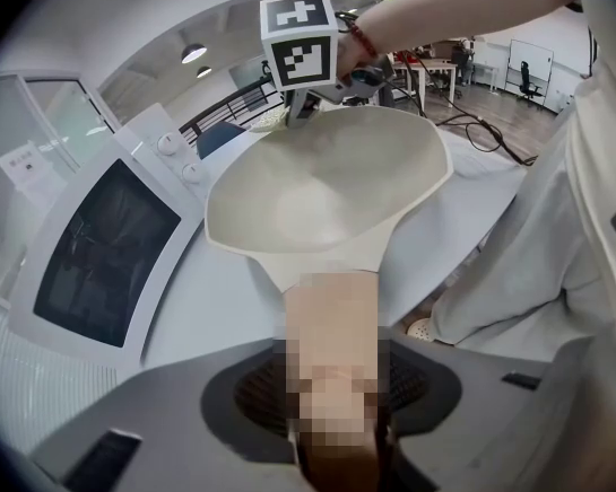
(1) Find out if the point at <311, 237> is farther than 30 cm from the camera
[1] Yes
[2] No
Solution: [2]
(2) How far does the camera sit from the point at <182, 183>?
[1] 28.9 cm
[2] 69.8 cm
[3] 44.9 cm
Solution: [1]
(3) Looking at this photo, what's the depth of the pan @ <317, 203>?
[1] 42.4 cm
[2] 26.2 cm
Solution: [2]
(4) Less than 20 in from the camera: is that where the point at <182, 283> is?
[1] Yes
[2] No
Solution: [1]
